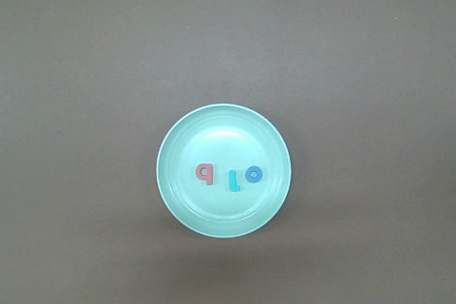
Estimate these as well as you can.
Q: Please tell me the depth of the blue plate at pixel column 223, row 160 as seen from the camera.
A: The blue plate at pixel column 223, row 160 sits about 555 millimetres away.
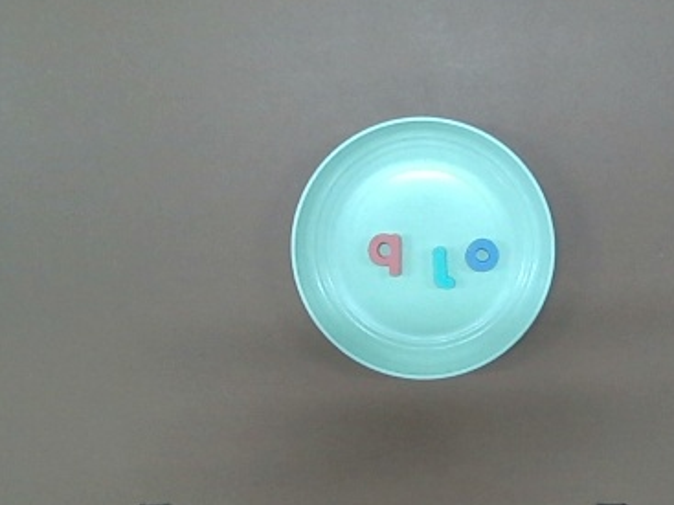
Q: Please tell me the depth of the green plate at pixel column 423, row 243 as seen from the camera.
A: The green plate at pixel column 423, row 243 sits about 550 millimetres away.
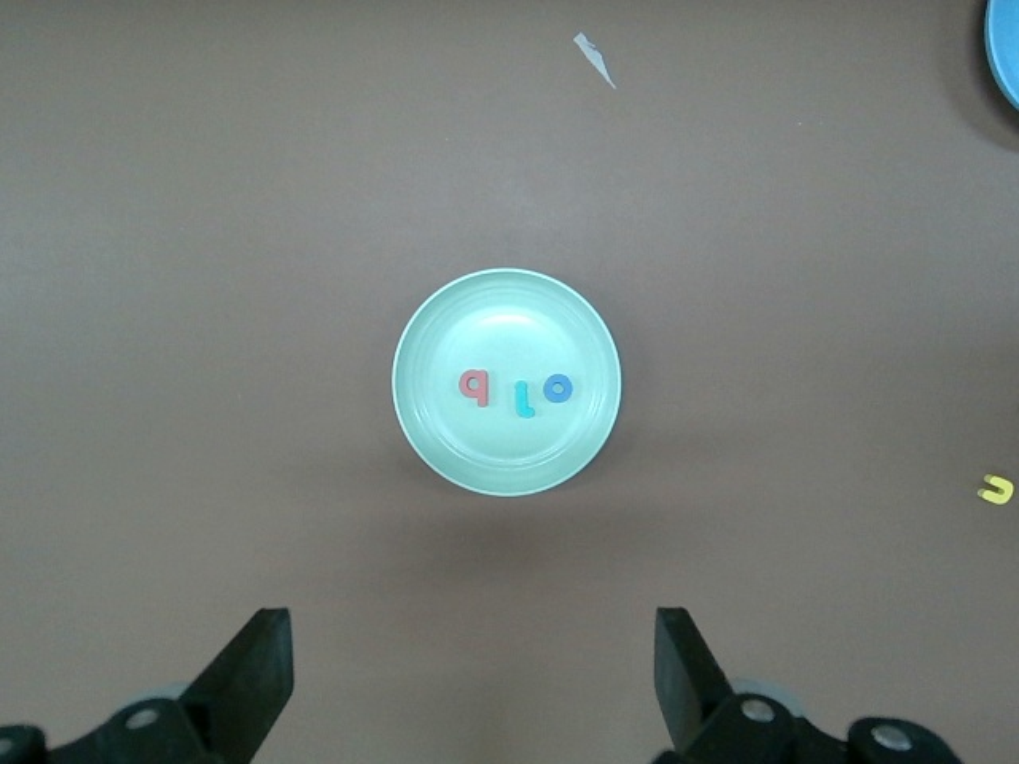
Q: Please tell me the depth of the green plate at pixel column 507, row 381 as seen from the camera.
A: The green plate at pixel column 507, row 381 sits about 550 millimetres away.
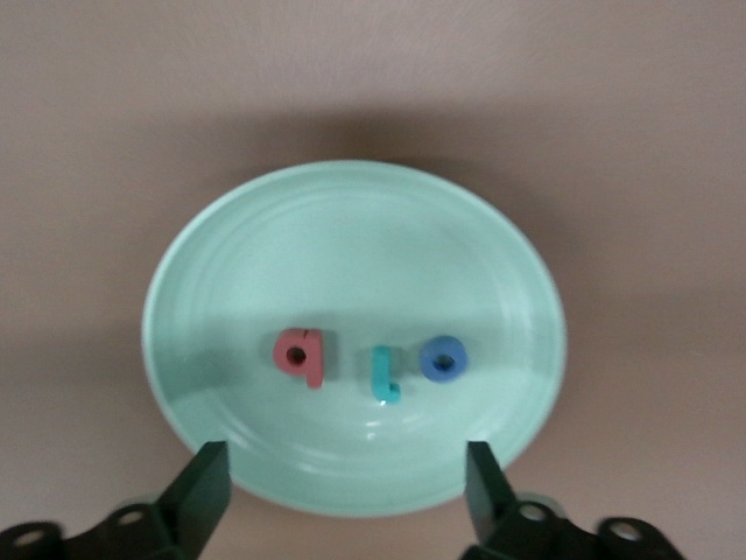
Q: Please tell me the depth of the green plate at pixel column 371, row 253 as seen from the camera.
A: The green plate at pixel column 371, row 253 sits about 213 millimetres away.
